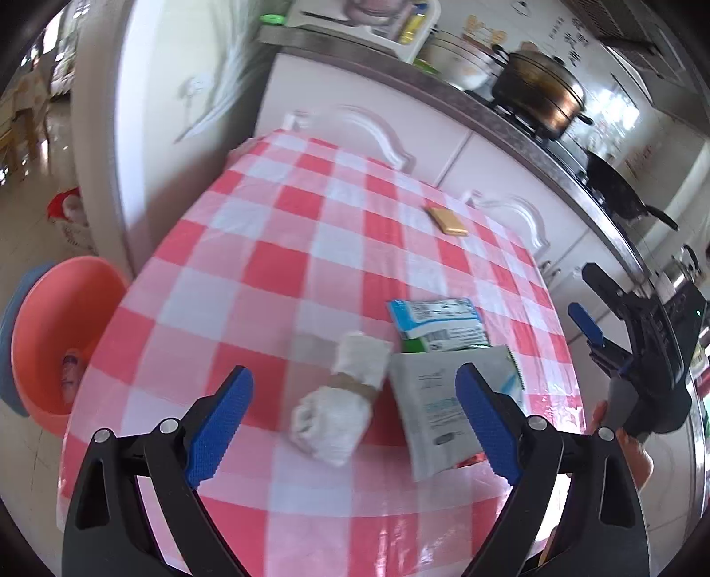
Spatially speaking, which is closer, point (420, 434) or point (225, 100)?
point (420, 434)

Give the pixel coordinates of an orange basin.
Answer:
(49, 337)

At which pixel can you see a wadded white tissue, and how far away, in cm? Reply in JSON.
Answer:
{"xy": [335, 406], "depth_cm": 15.3}

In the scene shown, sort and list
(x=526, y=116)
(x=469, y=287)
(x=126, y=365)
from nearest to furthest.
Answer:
(x=126, y=365), (x=469, y=287), (x=526, y=116)

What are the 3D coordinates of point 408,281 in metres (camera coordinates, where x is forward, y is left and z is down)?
(0.300, -0.057, -0.014)

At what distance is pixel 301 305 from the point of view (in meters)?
0.230

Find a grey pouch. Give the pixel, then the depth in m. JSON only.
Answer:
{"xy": [444, 409], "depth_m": 0.184}

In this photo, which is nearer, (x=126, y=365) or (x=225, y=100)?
(x=126, y=365)

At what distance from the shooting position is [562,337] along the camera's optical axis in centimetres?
37.9

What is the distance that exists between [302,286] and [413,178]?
369mm

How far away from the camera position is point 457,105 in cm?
37.5

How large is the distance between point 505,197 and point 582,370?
74.5 centimetres

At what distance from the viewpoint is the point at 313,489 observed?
14.6cm

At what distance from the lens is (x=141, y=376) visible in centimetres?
14.1

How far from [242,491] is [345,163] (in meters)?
0.456

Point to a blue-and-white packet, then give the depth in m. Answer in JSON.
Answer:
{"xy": [437, 322], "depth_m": 0.252}

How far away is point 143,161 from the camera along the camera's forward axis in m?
0.292

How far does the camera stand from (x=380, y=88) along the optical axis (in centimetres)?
39.2

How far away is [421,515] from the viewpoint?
0.153 meters

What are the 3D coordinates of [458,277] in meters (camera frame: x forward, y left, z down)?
(0.344, -0.134, -0.022)

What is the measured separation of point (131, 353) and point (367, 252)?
25.3 centimetres

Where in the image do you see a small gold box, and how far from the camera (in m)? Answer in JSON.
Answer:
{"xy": [446, 220], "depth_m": 0.413}
